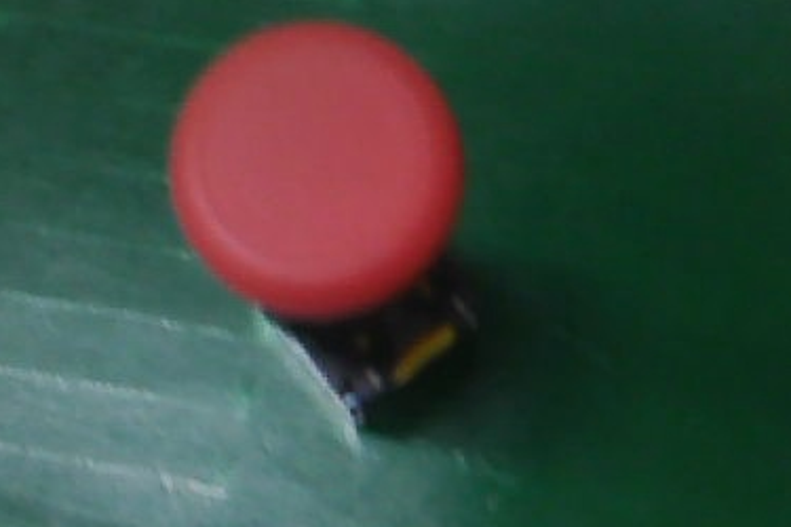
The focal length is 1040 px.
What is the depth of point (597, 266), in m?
0.206
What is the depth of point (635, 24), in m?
0.218
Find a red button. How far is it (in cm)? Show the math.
Position in the image: (315, 169)
Opposite edges: (211, 64), (420, 272)
Span in pixels = sqrt((420 - 211)^2 + (272 - 64)^2) = 295 px
Real span ≈ 4.0 cm
Distance from the camera = focal length * real span / span in pixels = 1040 * 4.0 / 295 = 14.1 cm
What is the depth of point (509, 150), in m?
0.213
